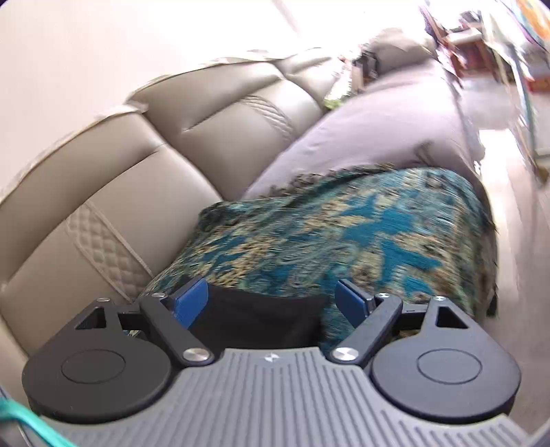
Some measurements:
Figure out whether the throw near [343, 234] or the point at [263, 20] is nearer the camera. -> The throw near [343, 234].
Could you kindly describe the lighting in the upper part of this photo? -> Very bright, somewhat washed out
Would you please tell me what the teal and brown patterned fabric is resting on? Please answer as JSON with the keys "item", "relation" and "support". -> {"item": "teal and brown patterned fabric", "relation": "on", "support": "sofa seat"}
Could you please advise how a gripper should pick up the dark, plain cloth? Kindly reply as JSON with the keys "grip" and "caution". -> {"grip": "Pinch a loose fold or edge gently and lift slowly", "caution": "Avoid catching the fabric underneath it"}
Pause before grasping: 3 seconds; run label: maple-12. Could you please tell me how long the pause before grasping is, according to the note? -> 3 seconds
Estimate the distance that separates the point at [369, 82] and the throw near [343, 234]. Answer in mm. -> 1173 mm.
